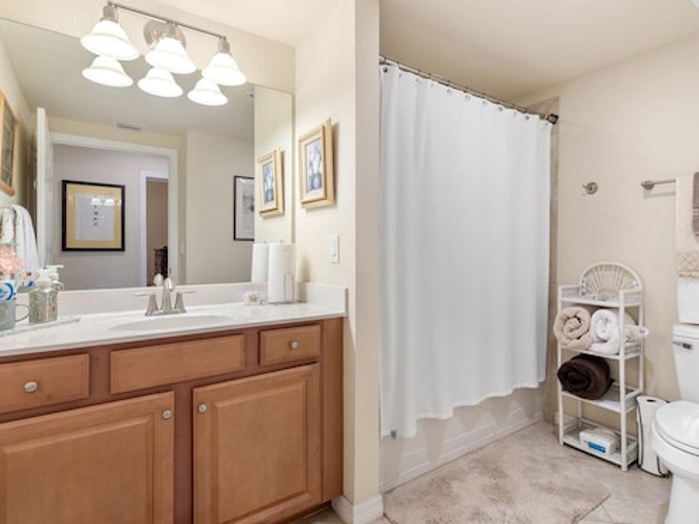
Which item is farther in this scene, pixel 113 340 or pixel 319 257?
pixel 319 257

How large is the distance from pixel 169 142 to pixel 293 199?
0.64 metres

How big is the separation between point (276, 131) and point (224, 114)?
0.87ft

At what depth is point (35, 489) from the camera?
1208 mm

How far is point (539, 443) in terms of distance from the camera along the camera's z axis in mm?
2348

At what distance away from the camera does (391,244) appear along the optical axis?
1850mm

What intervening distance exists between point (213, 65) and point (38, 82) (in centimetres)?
68

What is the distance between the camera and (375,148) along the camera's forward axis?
171cm

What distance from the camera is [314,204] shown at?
1.92m

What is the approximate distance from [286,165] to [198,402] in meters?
1.25

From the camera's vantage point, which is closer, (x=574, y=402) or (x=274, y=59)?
(x=274, y=59)

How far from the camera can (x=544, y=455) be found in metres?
2.20

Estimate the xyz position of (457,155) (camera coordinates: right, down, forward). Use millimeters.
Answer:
(580, -568, 2063)

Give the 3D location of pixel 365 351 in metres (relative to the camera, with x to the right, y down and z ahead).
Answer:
(0.08, 0.38, 1.73)

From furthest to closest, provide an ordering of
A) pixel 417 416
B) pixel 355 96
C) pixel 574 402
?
1. pixel 574 402
2. pixel 417 416
3. pixel 355 96

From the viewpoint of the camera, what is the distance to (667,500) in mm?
1751

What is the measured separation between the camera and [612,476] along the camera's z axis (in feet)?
6.45

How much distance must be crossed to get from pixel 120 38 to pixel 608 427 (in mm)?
3139

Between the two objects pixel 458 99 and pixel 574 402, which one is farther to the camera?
pixel 574 402

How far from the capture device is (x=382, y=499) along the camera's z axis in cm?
183

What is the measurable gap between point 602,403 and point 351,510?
1.47 m

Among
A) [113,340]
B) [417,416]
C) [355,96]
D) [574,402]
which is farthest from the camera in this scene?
[574,402]

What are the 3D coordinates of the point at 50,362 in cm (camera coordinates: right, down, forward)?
(-85, 29, 121)
